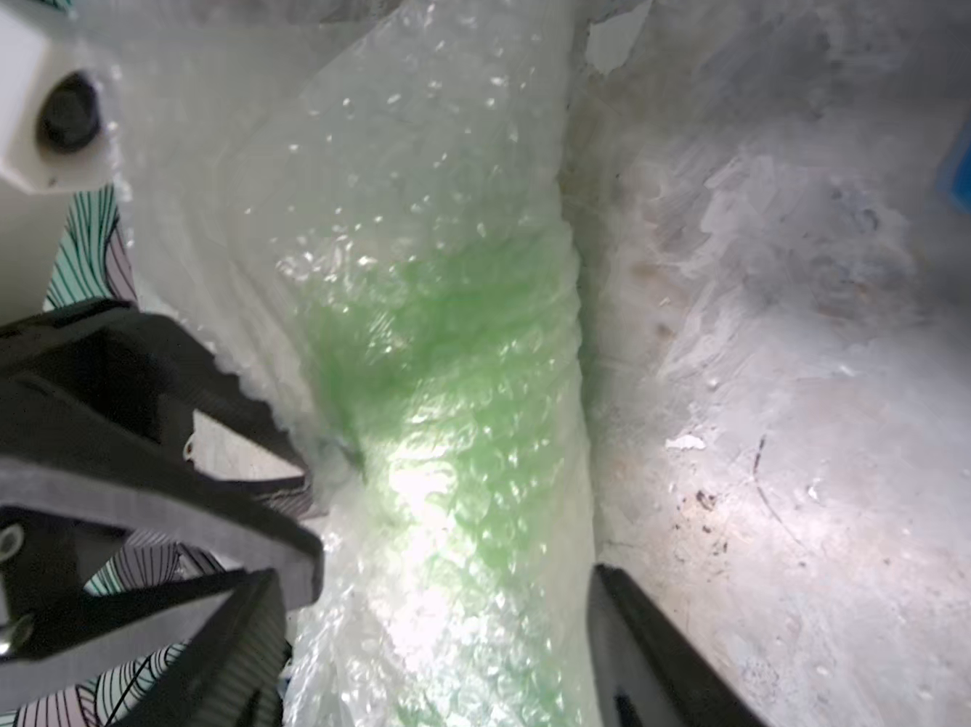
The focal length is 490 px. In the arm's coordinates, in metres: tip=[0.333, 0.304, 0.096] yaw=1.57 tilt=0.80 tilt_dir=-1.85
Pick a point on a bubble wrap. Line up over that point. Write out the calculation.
Bubble wrap: at (376, 217)
Spot straight below the gripper: (627, 433)
Offset right in the picture ≈ -0.042 m
Offset up in the picture ≈ 0.065 m
Picture right, in the arm's axes = (cos(yaw), sin(yaw)) = (cos(1.57), sin(1.57)) = (0.001, 1.000)
Picture up, in the arm's axes = (-sin(yaw), cos(yaw)) = (-1.000, 0.001)
Move = offset right × picture right + offset up × picture up = -0.042 × (0.001, 1.000) + 0.065 × (-1.000, 0.001) = (-0.065, -0.042) m
New position = tip + move = (0.333, 0.304) + (-0.065, -0.042) = (0.268, 0.262) m
Length of the move = √((-0.065)² + (-0.042)²) = 0.077 m
Lined up before moving (within 0.02 m)? 0.077 ≥ 0.02, so no
